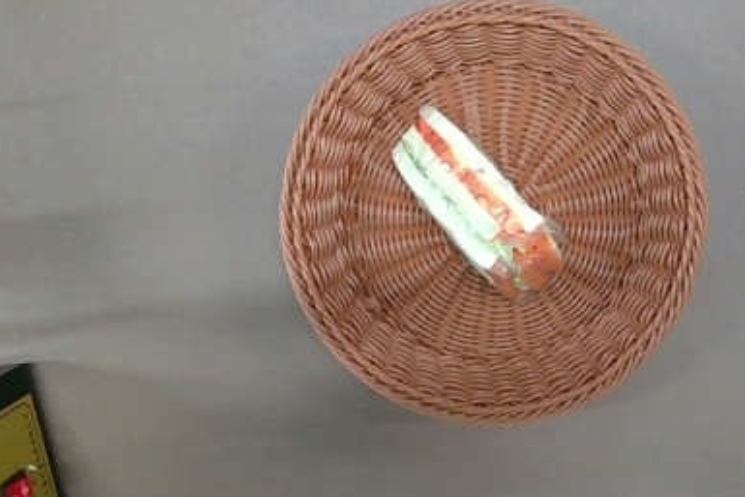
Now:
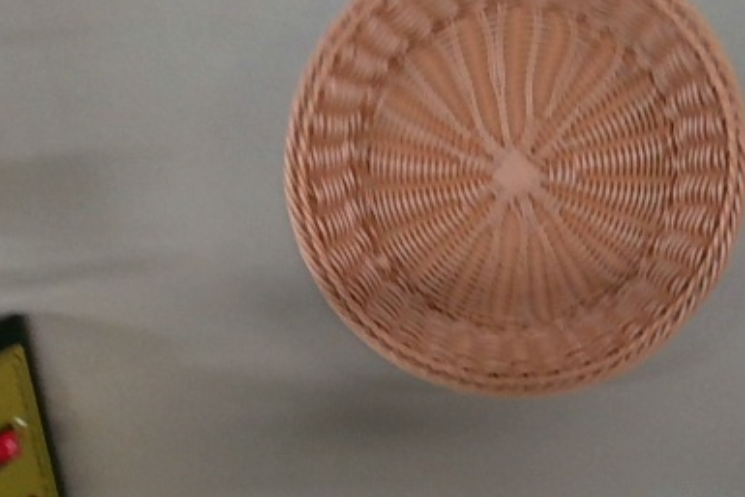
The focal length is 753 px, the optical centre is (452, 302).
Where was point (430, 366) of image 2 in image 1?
[422, 399]
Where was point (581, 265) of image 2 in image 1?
[557, 299]
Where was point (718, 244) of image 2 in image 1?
[682, 277]
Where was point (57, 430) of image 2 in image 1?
[64, 473]
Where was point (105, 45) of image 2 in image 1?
[104, 109]
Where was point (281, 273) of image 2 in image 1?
[277, 316]
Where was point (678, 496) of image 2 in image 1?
out of view
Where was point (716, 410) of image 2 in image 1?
[688, 427]
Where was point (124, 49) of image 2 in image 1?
[123, 112]
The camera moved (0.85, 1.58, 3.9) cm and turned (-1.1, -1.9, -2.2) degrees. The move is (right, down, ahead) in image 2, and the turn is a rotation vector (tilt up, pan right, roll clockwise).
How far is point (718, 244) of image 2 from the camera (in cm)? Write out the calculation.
Match in image 1: (682, 277)
Lens distortion: small
Without the rotation = (682, 277) rotated by (1.1, 1.9, 2.2) degrees = (711, 272)
Parallax in y = 272 - 244 = 28 px
Pixels from centre = 272 - 302 = -30 px
Depth = (focal length * move down - pixels from centre * move ahead) / parallax = (753 * 1.58 - (-30) * 3.9) / 28 = (1189.74 - (-117)) / 28 = 1306.74 / 28 = 46.7 cm
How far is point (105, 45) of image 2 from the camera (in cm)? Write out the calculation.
Match in image 1: (104, 109)
Lens distortion: small
Without the rotation = (104, 109) rotated by (1.1, 1.9, 2.2) degrees = (140, 84)
Parallax in y = 84 - 45 = 39 px
Pixels from centre = 84 - 302 = -218 px
Depth = (focal length * move down - pixels from centre * move ahead) / parallax = (753 * 1.58 - (-218) * 3.9) / 39 = (1189.74 - (-850.2)) / 39 = 2039.94 / 39 = 52.3 cm
